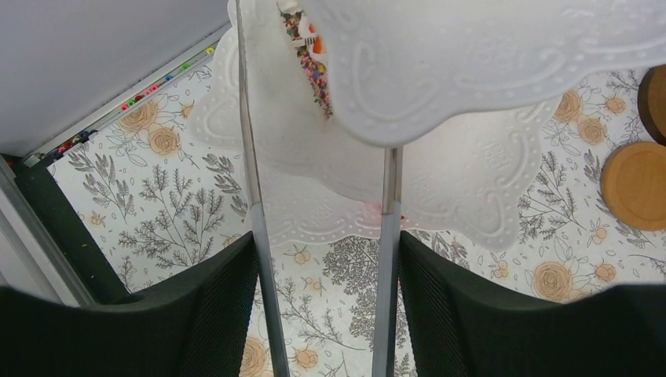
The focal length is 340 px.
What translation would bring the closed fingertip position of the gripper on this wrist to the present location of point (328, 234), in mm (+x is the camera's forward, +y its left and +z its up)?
(155, 3, -19)

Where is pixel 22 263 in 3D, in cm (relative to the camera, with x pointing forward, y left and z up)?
(30.7, 28.7, -6.6)

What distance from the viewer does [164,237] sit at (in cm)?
31.8

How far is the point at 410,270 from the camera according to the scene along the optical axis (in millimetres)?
122

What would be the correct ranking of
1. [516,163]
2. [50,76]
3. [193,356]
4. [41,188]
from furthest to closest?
1. [41,188]
2. [50,76]
3. [516,163]
4. [193,356]

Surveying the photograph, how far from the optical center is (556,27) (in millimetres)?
72

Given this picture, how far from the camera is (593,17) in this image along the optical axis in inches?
2.89

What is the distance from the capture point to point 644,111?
344mm

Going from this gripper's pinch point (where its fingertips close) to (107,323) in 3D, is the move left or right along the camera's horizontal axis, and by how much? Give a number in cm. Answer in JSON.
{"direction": "left", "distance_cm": 3.1}

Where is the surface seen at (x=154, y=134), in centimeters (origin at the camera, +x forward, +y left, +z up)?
(32.7, 17.6, 5.6)

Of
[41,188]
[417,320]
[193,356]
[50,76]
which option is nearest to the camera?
[193,356]

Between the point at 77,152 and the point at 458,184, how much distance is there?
0.346 metres

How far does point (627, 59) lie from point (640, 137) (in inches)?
14.72

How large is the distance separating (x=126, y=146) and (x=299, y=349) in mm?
255

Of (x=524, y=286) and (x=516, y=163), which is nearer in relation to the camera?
(x=516, y=163)

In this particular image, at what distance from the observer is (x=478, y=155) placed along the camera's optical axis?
0.630 ft

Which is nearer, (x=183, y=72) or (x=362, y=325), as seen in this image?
(x=362, y=325)

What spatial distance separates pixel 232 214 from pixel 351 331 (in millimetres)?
157

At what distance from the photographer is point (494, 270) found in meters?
0.326

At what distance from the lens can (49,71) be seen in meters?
0.296

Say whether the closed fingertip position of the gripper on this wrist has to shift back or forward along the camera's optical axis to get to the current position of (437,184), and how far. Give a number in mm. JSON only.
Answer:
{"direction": "forward", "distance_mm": 41}

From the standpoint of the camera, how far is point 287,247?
32.1 centimetres

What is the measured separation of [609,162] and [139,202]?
46.6 centimetres

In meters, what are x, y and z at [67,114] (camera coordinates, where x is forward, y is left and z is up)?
(0.342, 0.274, 0.080)

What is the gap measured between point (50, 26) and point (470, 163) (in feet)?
1.084

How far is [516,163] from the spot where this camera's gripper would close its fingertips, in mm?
120

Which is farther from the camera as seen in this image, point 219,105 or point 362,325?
point 362,325
